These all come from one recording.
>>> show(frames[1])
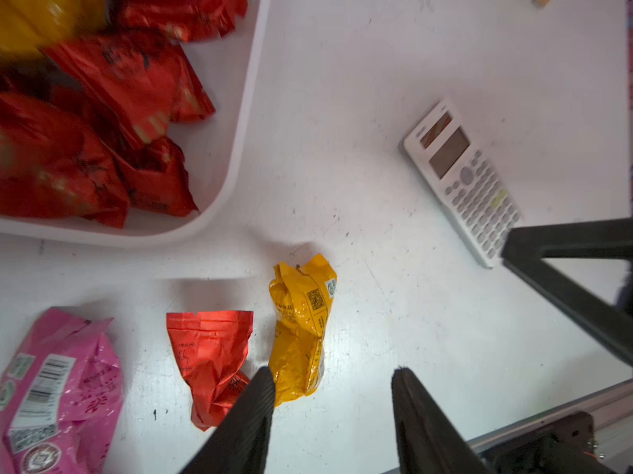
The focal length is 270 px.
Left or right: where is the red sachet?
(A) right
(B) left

B

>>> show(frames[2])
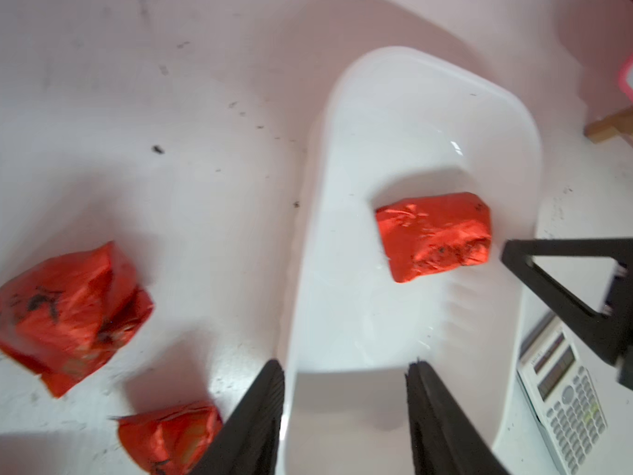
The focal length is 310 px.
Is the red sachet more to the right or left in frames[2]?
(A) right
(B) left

B

